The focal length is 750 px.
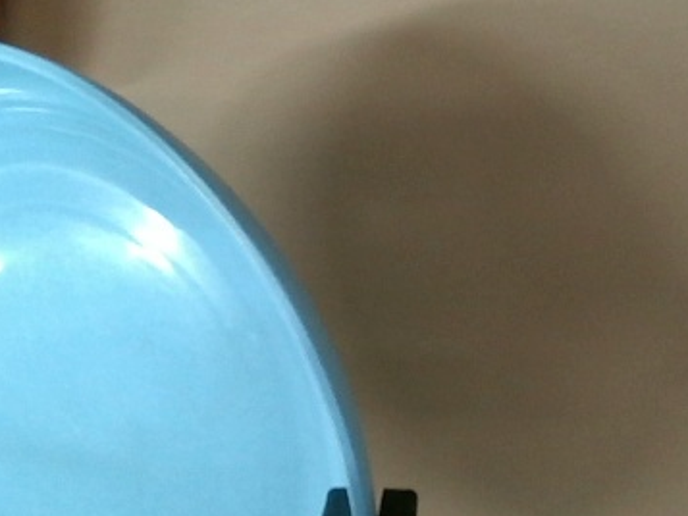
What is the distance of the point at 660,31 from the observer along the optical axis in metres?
0.207

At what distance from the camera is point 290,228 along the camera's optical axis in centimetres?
30.3

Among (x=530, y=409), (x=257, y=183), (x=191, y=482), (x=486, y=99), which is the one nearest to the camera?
(x=191, y=482)

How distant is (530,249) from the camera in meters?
0.252

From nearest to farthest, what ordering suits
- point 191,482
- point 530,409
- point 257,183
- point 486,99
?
point 191,482
point 486,99
point 530,409
point 257,183

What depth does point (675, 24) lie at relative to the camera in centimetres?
20.4

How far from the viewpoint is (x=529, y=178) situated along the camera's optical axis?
0.799 feet

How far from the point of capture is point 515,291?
26.1cm

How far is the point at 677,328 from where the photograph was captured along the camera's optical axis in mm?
235

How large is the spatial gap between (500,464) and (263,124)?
163 millimetres

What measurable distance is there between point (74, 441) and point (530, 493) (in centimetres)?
17.1

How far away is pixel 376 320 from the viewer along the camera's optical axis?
0.296 metres

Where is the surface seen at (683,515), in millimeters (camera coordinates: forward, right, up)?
(258, 124, -94)

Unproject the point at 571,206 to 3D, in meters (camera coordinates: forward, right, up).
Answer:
(0.239, 0.075, 0.017)

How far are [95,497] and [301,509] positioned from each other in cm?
7.1

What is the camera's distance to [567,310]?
25.3 centimetres

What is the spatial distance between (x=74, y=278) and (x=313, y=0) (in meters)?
0.128

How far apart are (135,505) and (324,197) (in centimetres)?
13.0

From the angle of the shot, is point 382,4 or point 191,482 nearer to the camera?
point 191,482

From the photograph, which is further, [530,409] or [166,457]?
[530,409]

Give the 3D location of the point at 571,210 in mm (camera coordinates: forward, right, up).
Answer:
(240, 75, 16)

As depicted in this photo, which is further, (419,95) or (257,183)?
(257,183)

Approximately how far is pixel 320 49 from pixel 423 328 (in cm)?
11.0
